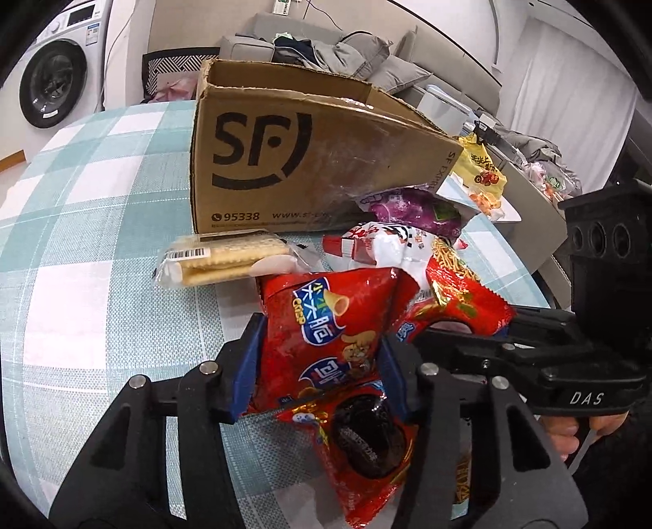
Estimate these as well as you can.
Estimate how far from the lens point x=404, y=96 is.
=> Point x=404, y=96 sits 145.3 cm from the camera.
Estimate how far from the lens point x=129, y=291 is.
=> Point x=129, y=291 sits 12.1 cm from the camera.
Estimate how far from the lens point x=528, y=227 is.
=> Point x=528, y=227 sits 83.0 cm from the camera.
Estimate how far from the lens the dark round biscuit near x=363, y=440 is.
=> The dark round biscuit near x=363, y=440 sits 8.5 cm from the camera.
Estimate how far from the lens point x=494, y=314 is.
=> Point x=494, y=314 sits 10.8 cm from the camera.
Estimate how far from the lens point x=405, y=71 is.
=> Point x=405, y=71 sits 127.0 cm from the camera.
